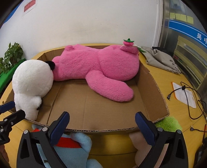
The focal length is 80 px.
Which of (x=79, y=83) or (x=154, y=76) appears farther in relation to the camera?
(x=154, y=76)

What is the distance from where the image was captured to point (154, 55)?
1.256 ft

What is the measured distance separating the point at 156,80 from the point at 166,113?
235 millimetres

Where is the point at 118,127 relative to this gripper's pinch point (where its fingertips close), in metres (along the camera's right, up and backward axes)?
(0.033, -0.049, -0.030)

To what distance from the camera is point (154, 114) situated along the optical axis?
0.146 meters

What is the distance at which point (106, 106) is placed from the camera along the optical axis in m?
0.196

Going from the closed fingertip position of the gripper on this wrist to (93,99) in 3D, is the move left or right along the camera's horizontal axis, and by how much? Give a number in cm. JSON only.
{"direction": "left", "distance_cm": 2.5}

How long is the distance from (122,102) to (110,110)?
0.042 m

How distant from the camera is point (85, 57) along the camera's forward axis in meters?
0.212

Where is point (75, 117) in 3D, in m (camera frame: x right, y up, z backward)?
(-0.065, -0.068, -0.173)

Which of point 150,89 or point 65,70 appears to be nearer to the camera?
point 150,89

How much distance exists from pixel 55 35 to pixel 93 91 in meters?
0.759

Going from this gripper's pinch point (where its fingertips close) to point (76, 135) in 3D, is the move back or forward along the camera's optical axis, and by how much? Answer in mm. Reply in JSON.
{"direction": "back", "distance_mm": 27}

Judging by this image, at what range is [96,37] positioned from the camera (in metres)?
0.607

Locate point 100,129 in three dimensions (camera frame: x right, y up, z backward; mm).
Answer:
(-4, -88, -156)

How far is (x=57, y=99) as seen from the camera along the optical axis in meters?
0.206

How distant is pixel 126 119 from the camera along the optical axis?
0.172 metres

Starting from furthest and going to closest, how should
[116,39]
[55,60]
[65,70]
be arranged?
[116,39] → [55,60] → [65,70]

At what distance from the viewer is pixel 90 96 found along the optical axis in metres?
0.217

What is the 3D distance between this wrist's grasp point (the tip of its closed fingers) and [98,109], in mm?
64

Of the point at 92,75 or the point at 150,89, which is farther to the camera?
the point at 92,75

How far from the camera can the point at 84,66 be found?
0.715ft

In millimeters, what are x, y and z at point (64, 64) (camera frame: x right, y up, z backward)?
(-122, 78, -222)

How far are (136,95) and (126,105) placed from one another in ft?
0.160

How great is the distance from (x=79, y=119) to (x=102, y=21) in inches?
28.39

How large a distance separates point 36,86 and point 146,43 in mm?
888

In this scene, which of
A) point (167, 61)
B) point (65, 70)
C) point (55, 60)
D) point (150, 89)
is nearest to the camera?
point (150, 89)
